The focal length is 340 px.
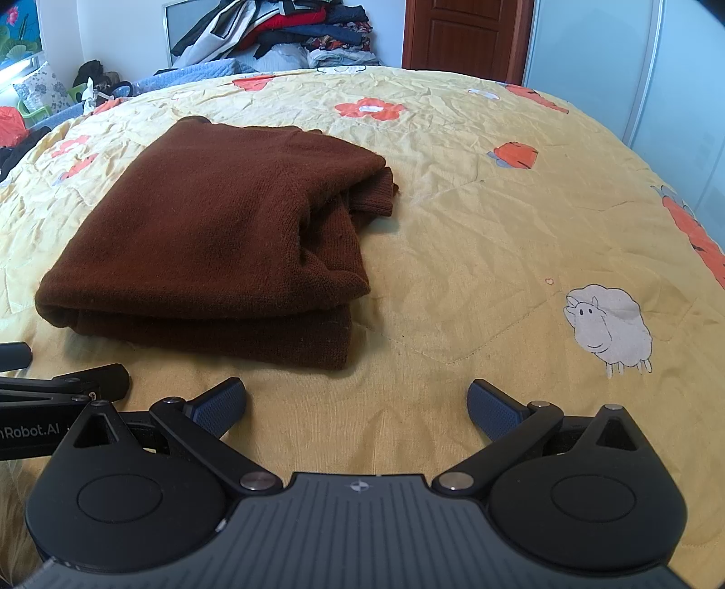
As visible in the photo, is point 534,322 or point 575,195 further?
point 575,195

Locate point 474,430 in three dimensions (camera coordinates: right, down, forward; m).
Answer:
(0.050, 0.055, 0.134)

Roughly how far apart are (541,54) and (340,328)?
58.86 inches

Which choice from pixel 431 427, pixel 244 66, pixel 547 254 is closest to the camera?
pixel 431 427

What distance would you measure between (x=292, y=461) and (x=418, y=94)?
21.17 inches

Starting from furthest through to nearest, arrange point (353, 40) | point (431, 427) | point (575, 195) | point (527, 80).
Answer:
point (353, 40) > point (527, 80) > point (575, 195) > point (431, 427)

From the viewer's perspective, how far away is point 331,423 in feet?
0.45

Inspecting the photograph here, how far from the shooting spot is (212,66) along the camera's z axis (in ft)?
2.54

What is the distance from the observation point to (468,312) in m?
0.18

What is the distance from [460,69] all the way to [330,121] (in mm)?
2328

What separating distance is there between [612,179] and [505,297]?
0.30 metres

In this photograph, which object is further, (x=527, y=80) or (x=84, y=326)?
(x=527, y=80)

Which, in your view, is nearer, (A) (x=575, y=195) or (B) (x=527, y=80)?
(A) (x=575, y=195)

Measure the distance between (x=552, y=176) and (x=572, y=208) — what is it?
62 millimetres

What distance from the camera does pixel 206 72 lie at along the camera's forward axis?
2.501 feet

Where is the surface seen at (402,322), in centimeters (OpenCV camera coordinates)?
(2.2, 0.9, 17.2)

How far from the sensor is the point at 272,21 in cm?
133.4

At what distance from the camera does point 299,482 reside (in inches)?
2.29

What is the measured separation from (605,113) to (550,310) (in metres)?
0.99

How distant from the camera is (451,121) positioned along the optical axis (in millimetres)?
378

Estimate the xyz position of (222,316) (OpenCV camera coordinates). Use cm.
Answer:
(-6.0, 0.5, 14.0)

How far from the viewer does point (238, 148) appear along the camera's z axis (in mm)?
233

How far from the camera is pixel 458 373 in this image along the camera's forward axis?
153 millimetres
